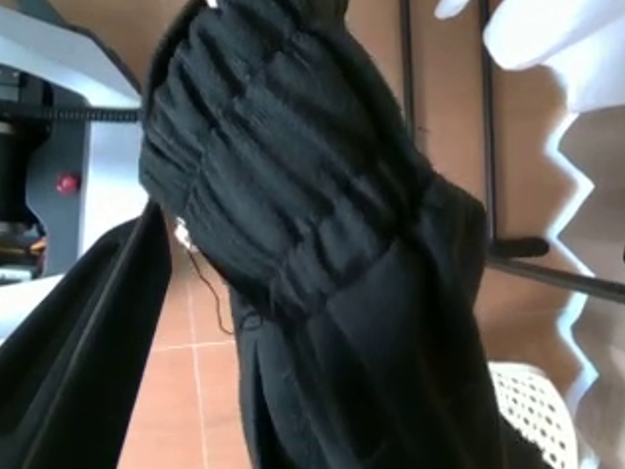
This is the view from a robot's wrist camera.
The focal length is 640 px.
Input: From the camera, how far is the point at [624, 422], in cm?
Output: 114.8 cm
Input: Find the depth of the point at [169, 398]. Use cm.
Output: 124.0 cm
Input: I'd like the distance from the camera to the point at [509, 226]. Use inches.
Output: 51.4 in
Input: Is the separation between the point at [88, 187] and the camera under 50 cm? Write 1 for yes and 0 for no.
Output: 0
